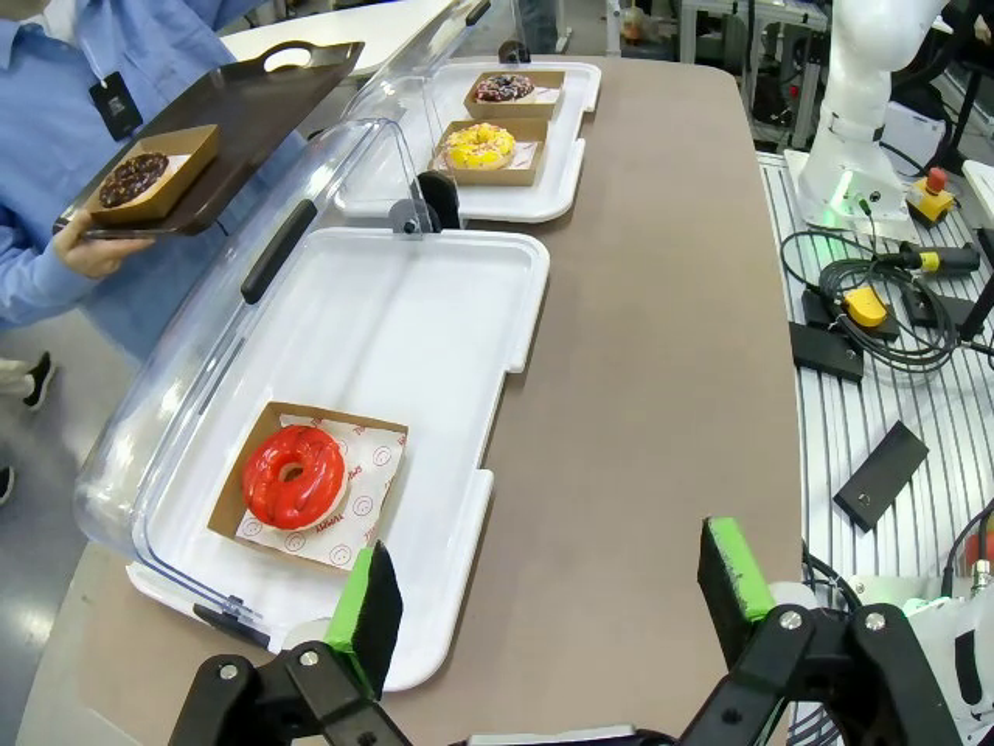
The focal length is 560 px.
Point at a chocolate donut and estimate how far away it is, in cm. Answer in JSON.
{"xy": [499, 86], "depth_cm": 79.3}
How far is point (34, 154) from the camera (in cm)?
46.3
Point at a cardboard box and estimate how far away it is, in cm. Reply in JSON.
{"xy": [544, 78], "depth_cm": 84.3}
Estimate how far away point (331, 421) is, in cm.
47.4
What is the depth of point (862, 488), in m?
0.532
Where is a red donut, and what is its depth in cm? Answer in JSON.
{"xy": [295, 481], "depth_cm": 42.7}
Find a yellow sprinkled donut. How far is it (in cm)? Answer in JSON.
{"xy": [482, 146], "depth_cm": 69.7}
